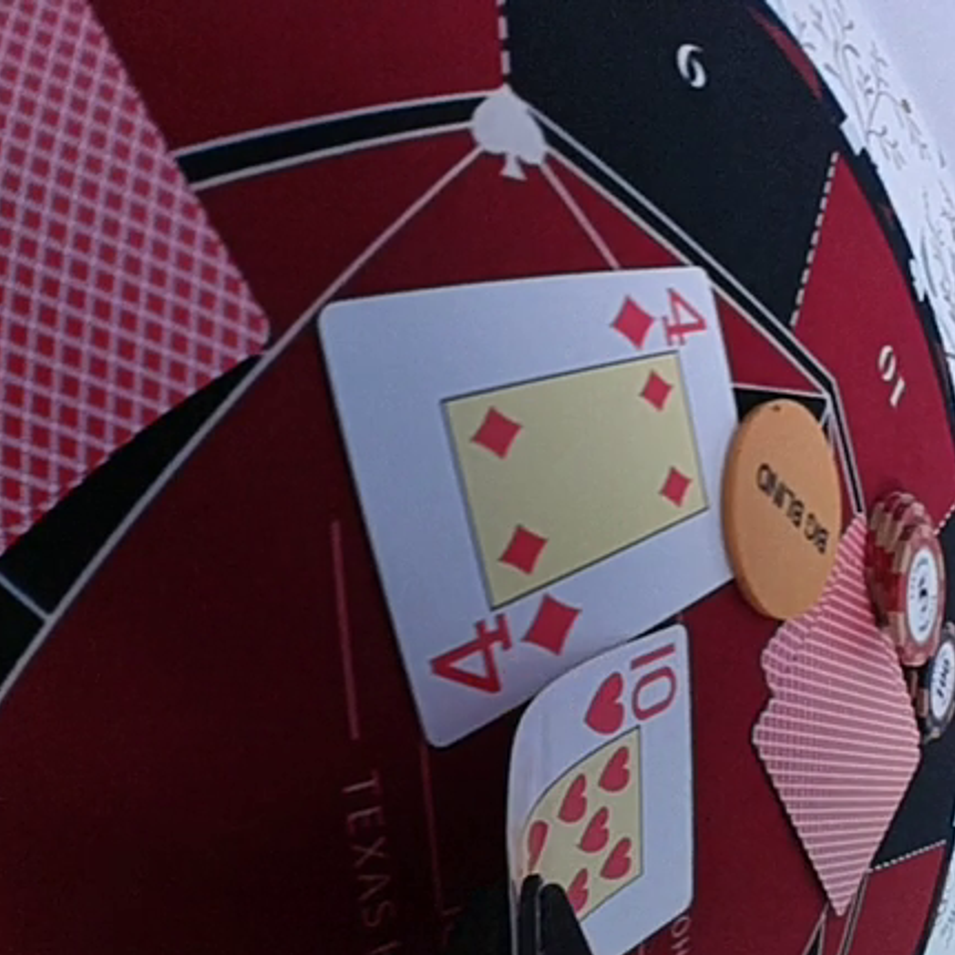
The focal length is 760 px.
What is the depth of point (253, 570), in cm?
8.8
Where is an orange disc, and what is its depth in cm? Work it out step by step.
Pixel: (781, 470)
Edges: (782, 402), (782, 619)
Apparent size = 619 − 402 = 217 px
True size ≈ 4.7 cm
Distance from the camera = focal length × true size / apparent size = 760 × 4.7 / 217 = 16.5 cm
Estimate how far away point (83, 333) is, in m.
0.074
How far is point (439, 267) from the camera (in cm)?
10.5
